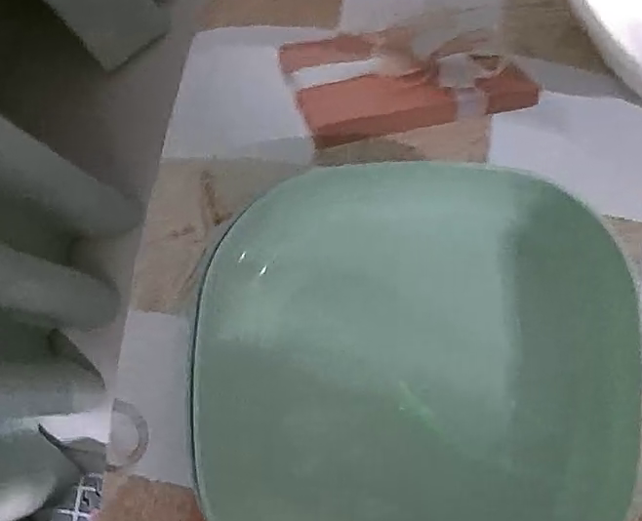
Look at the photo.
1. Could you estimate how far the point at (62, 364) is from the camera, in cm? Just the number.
72.0
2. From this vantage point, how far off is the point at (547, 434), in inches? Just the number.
6.9
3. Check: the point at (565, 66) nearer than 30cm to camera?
Yes.
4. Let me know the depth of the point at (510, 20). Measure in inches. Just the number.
8.8
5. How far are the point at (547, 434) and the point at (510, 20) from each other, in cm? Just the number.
16.2
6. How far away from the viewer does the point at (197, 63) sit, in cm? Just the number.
23.4
